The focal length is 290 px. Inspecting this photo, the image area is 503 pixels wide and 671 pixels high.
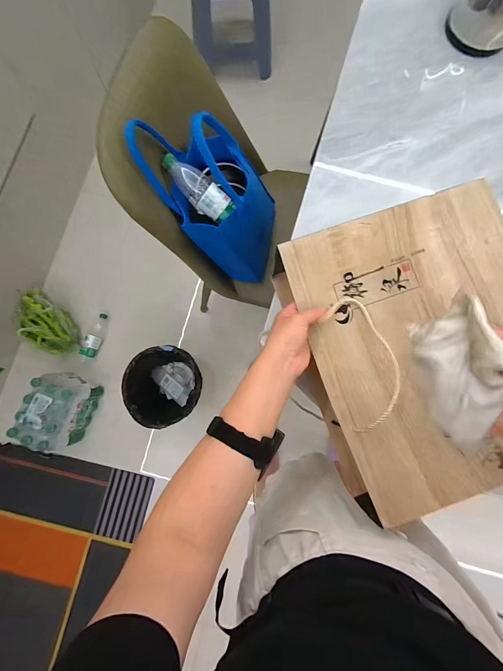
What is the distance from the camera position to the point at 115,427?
1235 millimetres

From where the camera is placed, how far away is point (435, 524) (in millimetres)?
704

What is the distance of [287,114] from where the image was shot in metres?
1.52

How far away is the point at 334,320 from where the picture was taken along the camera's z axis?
0.43 metres

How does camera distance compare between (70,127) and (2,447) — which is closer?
(2,447)

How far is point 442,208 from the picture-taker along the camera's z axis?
17.04 inches

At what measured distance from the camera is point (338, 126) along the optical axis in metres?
0.58

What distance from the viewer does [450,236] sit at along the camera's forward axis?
17.08 inches

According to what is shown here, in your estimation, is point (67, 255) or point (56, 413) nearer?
point (56, 413)

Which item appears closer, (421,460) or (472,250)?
(421,460)

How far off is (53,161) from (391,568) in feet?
5.62

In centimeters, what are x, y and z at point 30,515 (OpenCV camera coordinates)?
(-93.4, 76.1, 124.4)

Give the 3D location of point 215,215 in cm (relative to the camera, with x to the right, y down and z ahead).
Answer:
(-7.8, -26.4, 64.8)

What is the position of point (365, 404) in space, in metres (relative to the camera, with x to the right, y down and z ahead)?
(0.159, 0.096, 0.410)

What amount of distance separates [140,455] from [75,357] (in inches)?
19.64

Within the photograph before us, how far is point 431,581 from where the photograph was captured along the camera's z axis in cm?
32.7

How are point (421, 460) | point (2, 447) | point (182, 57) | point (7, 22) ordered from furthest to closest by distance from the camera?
point (2, 447) → point (7, 22) → point (182, 57) → point (421, 460)

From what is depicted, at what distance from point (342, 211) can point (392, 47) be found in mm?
369

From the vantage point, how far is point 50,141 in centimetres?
123.5

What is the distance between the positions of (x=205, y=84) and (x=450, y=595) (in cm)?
97.1

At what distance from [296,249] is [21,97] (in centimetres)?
139.4

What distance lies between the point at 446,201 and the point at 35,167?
58.38 inches

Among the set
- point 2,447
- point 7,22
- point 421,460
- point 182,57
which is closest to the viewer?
point 421,460
